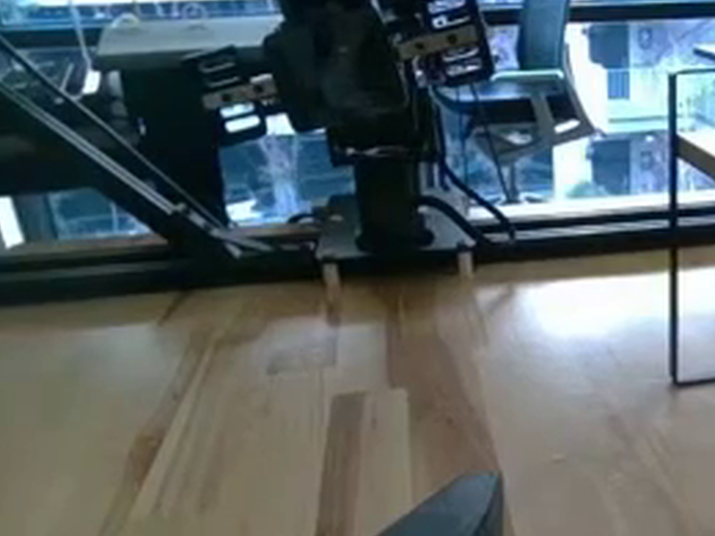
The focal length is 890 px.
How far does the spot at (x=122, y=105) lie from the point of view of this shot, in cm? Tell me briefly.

About 123.7 centimeters.

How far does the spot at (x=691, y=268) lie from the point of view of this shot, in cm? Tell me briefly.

About 69.0 centimeters.

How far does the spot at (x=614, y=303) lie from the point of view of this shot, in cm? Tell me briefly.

About 63.7 centimeters.

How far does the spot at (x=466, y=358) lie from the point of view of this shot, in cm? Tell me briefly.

About 57.8 centimeters.

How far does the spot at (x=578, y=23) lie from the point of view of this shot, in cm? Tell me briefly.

About 353.9 centimeters.

